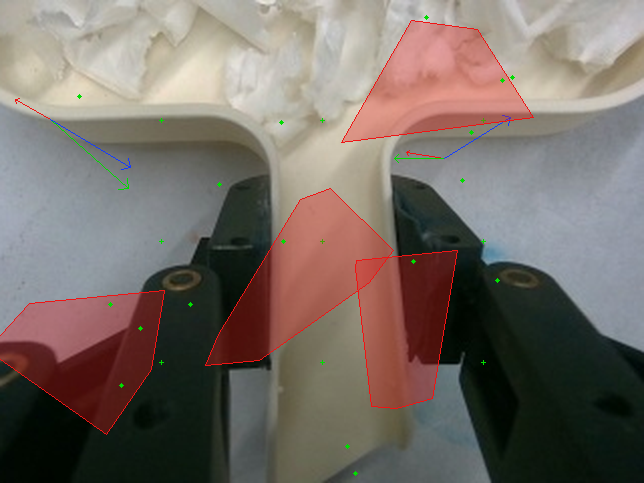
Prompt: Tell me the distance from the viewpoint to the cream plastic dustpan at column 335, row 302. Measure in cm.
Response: 9.6 cm.

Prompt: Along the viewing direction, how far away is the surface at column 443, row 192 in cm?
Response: 11.7 cm.

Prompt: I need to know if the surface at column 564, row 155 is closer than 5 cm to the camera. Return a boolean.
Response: False

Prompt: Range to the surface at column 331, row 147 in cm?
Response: 10.1 cm.

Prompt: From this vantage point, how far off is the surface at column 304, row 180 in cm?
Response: 10.0 cm.

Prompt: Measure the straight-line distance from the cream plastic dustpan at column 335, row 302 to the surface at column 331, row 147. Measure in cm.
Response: 3.5 cm.

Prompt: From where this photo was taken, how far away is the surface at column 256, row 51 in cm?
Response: 10.3 cm.

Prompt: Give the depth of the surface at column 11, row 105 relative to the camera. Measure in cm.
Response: 8.4 cm.

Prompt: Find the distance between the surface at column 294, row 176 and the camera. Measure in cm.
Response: 10.0 cm.

